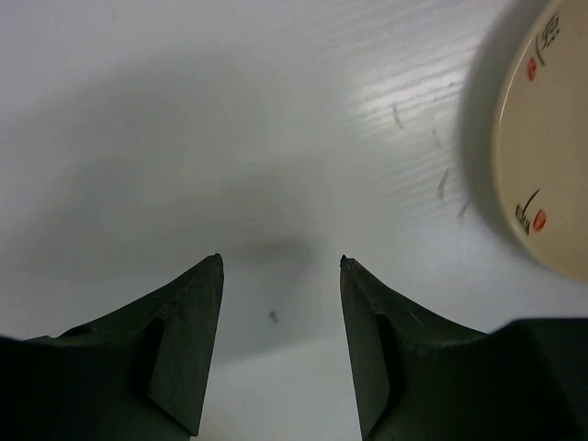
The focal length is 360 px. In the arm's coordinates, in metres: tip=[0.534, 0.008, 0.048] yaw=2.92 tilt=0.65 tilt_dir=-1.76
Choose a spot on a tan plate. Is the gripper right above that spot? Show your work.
Tan plate: pixel (539, 142)
Where the gripper would land: (284, 246)
Offset right in the picture ~ 0.114 m
Offset up in the picture ~ 0.049 m
Picture right, in the arm's axes = (cos(yaw), sin(yaw)) = (cos(2.92), sin(2.92)) = (-0.976, 0.220)
Picture up, in the arm's axes = (-sin(yaw), cos(yaw)) = (-0.220, -0.976)
Move = offset right * picture right + offset up * picture up = 0.114 * (-0.976, 0.220) + 0.049 * (-0.220, -0.976) = (-0.122, -0.023) m
Target = tip + move = (0.534, 0.008) + (-0.122, -0.023) = (0.412, -0.015) m
Length of the move = sqrt((-0.122)**2 + (-0.023)**2) = 0.124 m
Lined up (within 0.02 m)? 0.124 >= 0.02, so no
